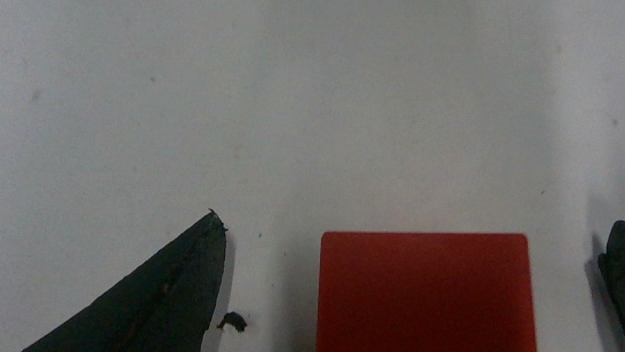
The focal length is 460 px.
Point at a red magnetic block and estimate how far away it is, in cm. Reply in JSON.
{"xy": [425, 312], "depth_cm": 7.4}
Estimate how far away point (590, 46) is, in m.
0.127
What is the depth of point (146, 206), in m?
0.115
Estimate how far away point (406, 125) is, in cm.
12.0
